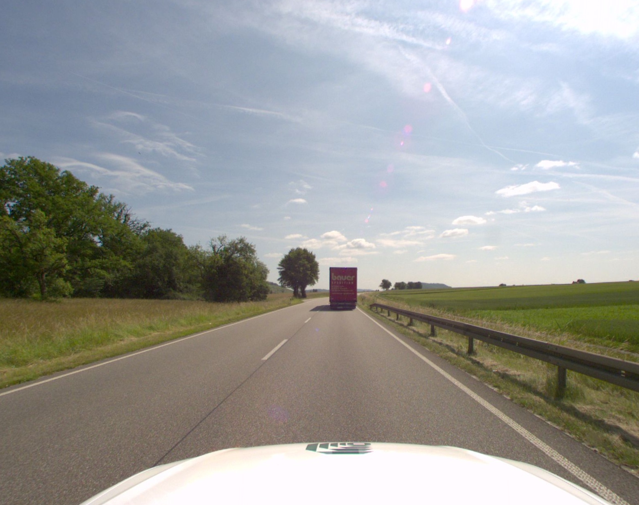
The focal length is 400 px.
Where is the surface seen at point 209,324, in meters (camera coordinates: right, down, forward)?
(-5.76, 3.76, 20.80)

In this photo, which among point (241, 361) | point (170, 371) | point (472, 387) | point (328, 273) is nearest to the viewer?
point (472, 387)

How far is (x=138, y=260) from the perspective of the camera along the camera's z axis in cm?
8154

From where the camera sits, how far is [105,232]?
72788 mm

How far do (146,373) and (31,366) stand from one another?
11.8 ft

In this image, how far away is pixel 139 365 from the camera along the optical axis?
8849 millimetres

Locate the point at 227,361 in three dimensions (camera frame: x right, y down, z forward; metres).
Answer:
(-2.10, 2.49, 9.03)

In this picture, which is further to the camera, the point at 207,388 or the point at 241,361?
the point at 241,361

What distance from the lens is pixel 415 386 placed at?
20.4 ft

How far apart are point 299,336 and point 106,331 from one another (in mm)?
6663

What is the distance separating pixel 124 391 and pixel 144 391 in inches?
16.6

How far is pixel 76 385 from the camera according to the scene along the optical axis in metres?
6.90

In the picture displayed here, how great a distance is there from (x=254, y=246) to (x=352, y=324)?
30.8 meters

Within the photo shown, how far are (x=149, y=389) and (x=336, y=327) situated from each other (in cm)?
1178

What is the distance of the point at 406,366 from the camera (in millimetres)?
8011

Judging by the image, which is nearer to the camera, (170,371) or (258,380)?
(258,380)

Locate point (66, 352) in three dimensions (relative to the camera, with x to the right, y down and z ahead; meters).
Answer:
(-7.38, 2.92, 11.69)

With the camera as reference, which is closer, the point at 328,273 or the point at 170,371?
the point at 170,371

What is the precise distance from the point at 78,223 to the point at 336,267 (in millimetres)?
55252

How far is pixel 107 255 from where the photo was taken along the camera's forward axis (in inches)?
3165

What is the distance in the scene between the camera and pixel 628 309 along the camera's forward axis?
38.9m

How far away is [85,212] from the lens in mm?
70355

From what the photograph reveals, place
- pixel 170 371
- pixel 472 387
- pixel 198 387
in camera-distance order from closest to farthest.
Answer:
pixel 472 387, pixel 198 387, pixel 170 371
